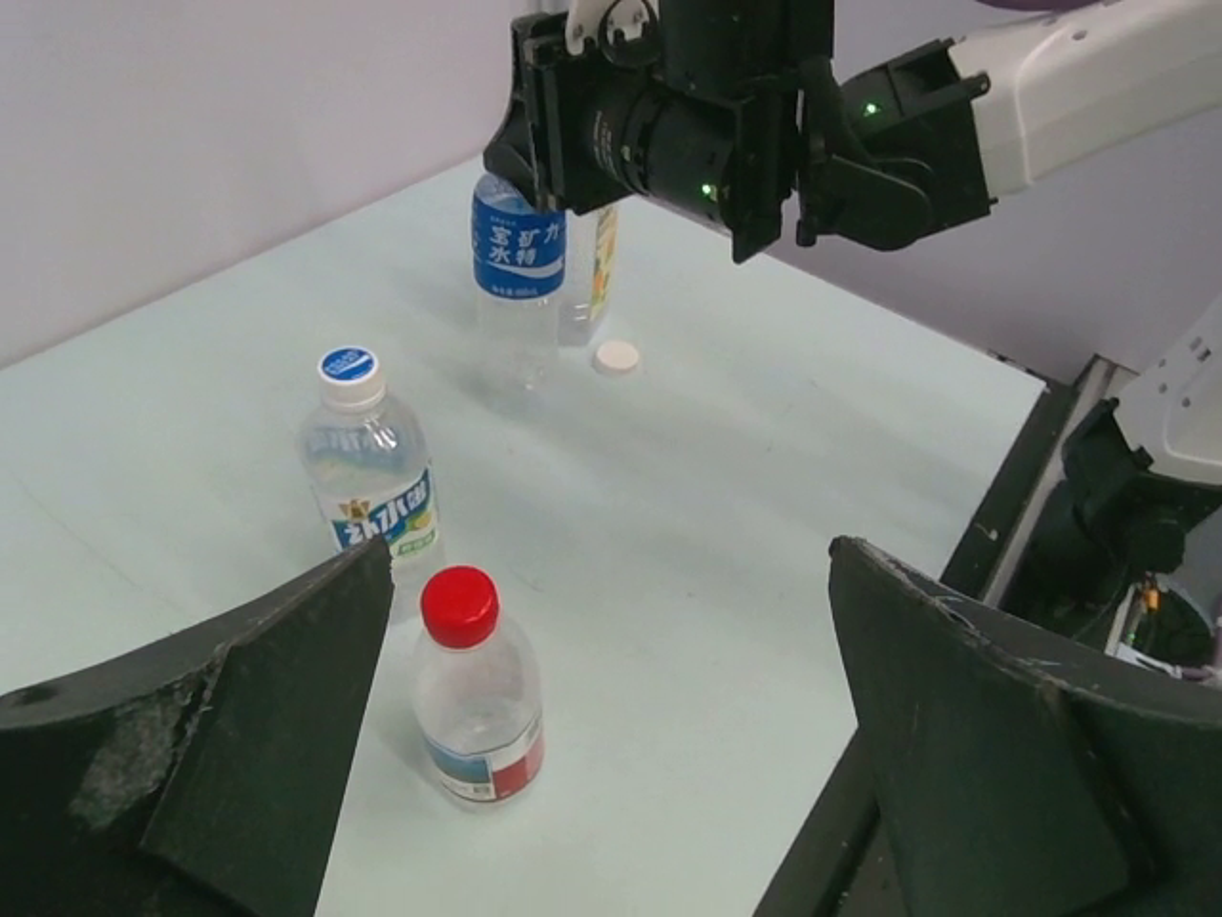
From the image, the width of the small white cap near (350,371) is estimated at 3 cm.
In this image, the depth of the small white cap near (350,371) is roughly 36 cm.
